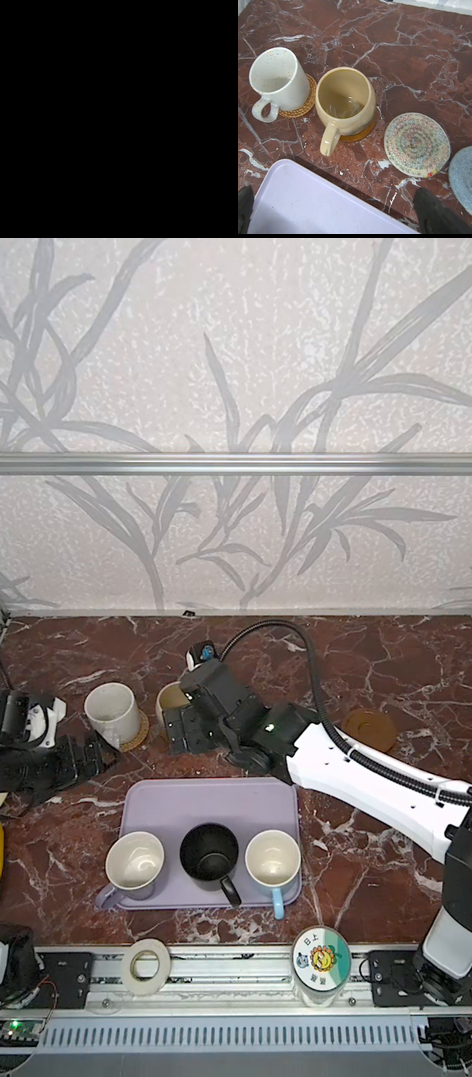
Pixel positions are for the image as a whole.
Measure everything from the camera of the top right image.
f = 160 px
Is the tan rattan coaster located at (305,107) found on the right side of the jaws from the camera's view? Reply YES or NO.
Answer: NO
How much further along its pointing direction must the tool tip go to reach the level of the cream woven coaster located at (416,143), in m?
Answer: Roughly 0.165 metres ahead of the tips.
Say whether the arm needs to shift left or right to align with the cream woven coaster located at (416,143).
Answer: From what I can see, right.
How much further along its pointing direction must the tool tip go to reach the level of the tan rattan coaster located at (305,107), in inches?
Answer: About 9.7 inches.
